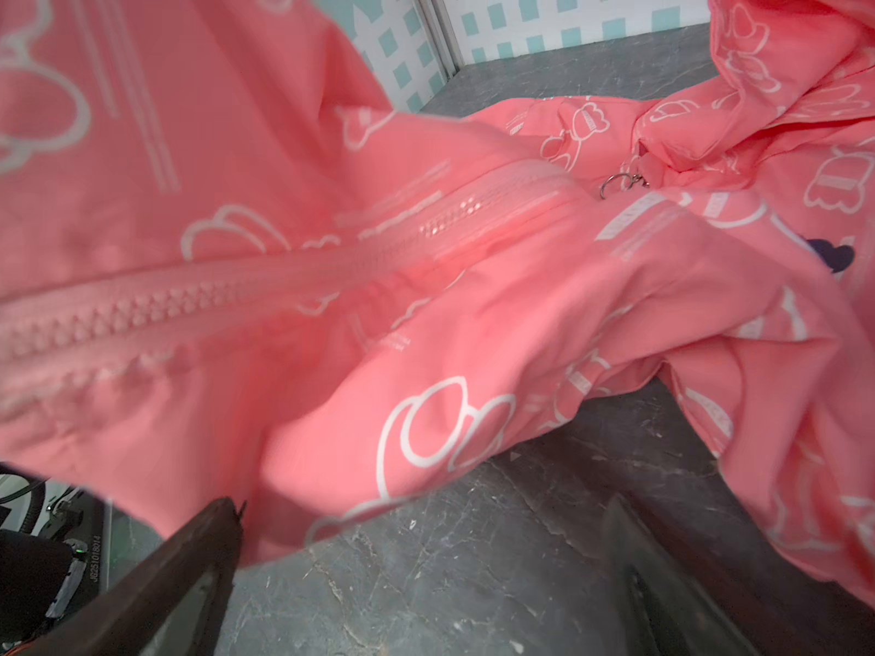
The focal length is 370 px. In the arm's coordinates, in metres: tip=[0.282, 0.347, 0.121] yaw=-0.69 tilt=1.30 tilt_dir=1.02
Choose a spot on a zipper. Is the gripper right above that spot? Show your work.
Zipper: pixel (3, 356)
Going straight down, the gripper lands at: (526, 610)
Offset right in the image: about -0.057 m
Offset up in the image: about 0.015 m
Image right, in the arm's axes = (cos(yaw), sin(yaw)) = (cos(-0.69), sin(-0.69)) = (0.771, -0.637)
Image up, in the arm's axes = (-sin(yaw), cos(yaw)) = (0.637, 0.771)
Move = offset right * image right + offset up * image up = -0.057 * (0.771, -0.637) + 0.015 * (0.637, 0.771) = (-0.034, 0.048) m
Target = tip + move = (0.282, 0.347) + (-0.034, 0.048) = (0.248, 0.395) m
Length of the move = sqrt((-0.034)^2 + 0.048^2) = 0.059 m
Lined up (within 0.02 m)? 0.059 >= 0.02, so no
